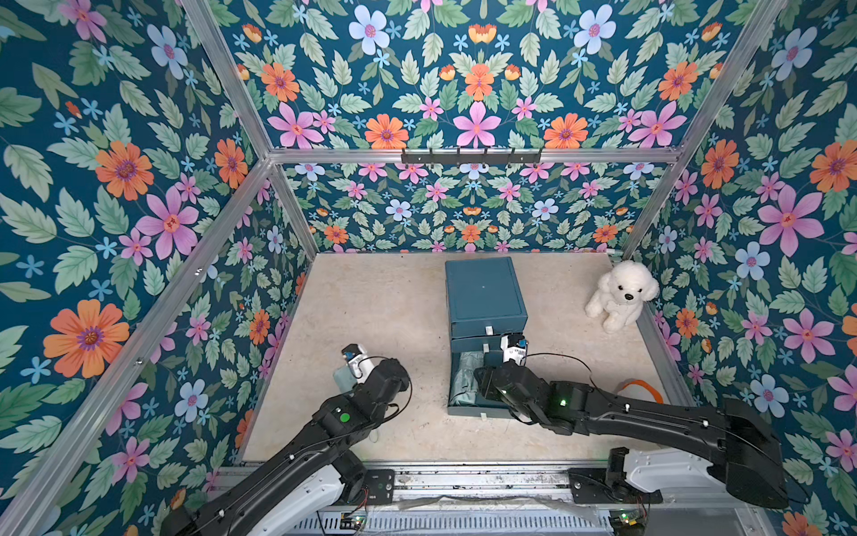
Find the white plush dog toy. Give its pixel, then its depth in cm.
(622, 292), 90.6 cm
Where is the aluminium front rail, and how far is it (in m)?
(548, 499), 0.738 m
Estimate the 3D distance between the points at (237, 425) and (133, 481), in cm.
27.5
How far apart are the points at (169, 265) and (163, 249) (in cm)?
3.4
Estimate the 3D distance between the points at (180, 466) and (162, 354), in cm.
24.4
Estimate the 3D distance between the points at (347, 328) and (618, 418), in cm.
80.1
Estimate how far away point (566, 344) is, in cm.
99.2
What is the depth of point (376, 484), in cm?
75.3
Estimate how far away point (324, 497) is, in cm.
60.0
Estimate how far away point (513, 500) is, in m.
0.74
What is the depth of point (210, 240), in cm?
71.5
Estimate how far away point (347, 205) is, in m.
1.10
